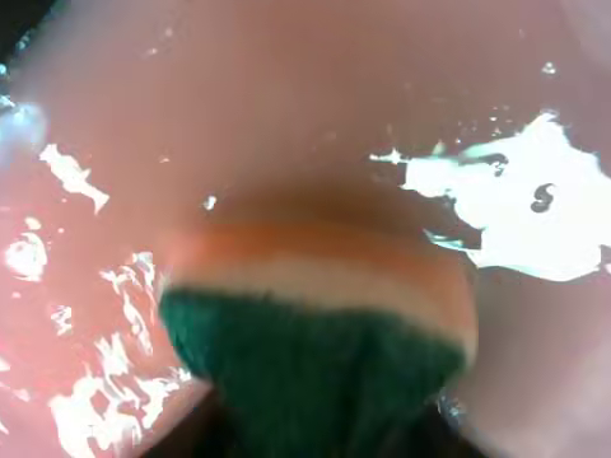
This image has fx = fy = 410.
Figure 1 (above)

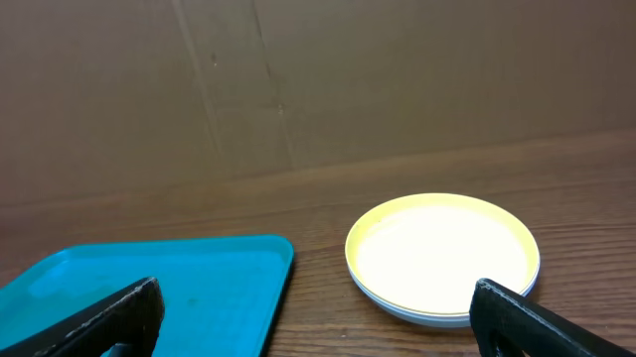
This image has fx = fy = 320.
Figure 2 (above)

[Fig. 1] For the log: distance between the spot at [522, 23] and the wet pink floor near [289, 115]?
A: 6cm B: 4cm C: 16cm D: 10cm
B: 4cm
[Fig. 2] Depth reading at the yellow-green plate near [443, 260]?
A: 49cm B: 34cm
B: 34cm
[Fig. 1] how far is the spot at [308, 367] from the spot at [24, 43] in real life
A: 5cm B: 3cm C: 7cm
C: 7cm
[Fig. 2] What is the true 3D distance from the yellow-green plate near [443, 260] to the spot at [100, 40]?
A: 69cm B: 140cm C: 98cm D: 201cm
A: 69cm
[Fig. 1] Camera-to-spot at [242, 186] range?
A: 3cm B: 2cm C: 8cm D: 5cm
C: 8cm
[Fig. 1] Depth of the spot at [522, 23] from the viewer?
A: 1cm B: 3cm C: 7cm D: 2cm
C: 7cm
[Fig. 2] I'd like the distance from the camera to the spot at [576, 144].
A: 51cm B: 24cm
A: 51cm
